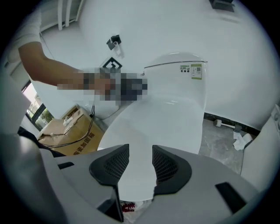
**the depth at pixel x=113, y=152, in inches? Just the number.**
3

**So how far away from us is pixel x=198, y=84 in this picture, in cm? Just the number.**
24

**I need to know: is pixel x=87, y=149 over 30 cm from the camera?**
yes

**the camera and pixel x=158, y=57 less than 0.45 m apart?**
yes

